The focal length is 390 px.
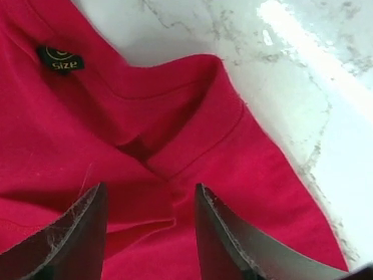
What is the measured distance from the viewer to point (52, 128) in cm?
17.2

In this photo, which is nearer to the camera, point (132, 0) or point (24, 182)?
point (132, 0)

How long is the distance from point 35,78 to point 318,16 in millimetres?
119

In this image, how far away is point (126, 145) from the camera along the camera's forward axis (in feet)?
0.586

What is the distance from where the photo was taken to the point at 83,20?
16.3 cm

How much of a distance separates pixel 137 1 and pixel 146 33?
14mm

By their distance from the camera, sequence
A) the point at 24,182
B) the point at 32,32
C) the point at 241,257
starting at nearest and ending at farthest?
the point at 241,257 → the point at 32,32 → the point at 24,182

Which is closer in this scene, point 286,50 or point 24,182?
point 286,50

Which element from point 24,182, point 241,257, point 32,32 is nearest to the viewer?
point 241,257

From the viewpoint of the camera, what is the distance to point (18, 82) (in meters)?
0.168

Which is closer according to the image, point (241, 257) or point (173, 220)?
point (241, 257)

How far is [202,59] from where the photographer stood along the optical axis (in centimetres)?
16.2

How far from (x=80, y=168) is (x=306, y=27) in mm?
115

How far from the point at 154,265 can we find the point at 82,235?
0.117m

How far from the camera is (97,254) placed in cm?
12.1

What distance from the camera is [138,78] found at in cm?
16.8

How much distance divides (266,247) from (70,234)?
0.047 metres

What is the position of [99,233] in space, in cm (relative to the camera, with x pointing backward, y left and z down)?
(-12.3, 2.8, 3.0)

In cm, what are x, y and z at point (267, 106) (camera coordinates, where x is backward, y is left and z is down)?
(-17.5, -3.5, -1.5)

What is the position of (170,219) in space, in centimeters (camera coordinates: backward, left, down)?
(-16.6, 0.7, 3.4)

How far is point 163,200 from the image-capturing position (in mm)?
175

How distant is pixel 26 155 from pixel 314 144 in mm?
133

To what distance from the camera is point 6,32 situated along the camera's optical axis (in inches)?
6.21
